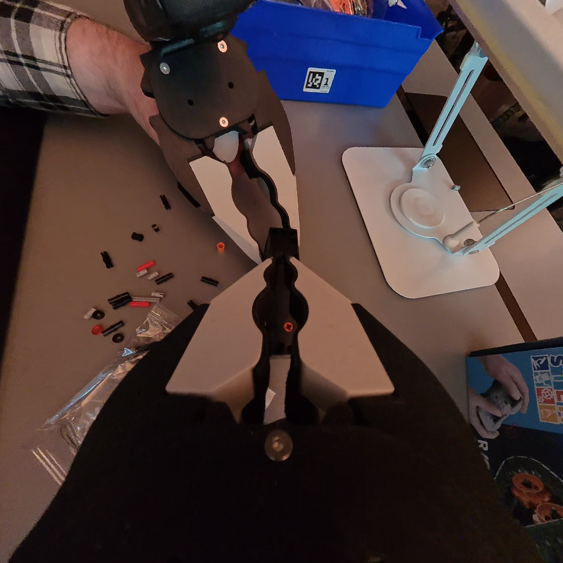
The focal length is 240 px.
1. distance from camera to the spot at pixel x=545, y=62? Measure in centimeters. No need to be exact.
Its depth is about 14 cm.
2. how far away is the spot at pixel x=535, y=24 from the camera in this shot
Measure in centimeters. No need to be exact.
I'd say 15 cm.
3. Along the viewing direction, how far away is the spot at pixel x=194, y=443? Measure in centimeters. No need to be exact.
Maybe 5 cm.
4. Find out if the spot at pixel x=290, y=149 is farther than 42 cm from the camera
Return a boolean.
false
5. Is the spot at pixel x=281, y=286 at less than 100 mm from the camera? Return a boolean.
false
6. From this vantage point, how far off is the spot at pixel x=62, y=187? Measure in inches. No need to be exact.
Depth: 9 in.
